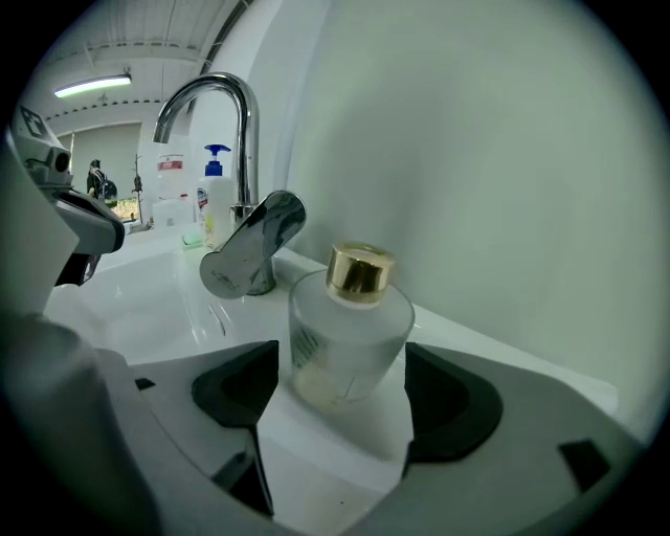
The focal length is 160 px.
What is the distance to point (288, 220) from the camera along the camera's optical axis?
0.323 ft

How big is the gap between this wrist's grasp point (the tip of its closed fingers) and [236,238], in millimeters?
95

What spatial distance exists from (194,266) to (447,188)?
445 mm

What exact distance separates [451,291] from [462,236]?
0.09 m

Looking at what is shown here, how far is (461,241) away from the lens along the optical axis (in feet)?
0.66

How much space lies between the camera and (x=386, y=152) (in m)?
0.23

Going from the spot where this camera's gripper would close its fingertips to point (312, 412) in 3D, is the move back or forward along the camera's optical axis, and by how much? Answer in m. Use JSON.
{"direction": "back", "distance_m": 0.020}

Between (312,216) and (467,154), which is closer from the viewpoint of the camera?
(467,154)

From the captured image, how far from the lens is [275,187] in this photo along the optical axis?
0.41m

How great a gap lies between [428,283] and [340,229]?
198 millimetres

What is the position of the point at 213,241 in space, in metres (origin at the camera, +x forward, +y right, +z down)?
(0.234, -0.216, -0.045)

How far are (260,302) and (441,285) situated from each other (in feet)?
0.88

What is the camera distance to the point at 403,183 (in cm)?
23.1

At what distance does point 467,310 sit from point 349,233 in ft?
0.84

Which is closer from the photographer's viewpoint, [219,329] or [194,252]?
[219,329]

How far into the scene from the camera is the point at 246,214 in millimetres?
144

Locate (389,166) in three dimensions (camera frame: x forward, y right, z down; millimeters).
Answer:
(237, 91, -171)

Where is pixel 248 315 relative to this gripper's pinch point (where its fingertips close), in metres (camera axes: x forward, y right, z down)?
(0.051, -0.090, 0.001)

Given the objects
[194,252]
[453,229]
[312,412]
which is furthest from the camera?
[194,252]

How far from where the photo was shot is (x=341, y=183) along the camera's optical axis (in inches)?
11.84

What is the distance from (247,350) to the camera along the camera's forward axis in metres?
0.07

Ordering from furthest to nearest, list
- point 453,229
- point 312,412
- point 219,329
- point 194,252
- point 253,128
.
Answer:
point 194,252
point 453,229
point 219,329
point 253,128
point 312,412

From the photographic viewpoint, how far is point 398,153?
0.22 metres

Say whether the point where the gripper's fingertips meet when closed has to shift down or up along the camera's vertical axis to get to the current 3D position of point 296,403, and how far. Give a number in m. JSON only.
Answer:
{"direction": "down", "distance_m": 0.046}

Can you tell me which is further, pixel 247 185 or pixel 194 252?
pixel 194 252

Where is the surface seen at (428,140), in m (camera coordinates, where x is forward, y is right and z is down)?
(0.188, 0.145, -0.198)

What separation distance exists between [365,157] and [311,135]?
176 millimetres
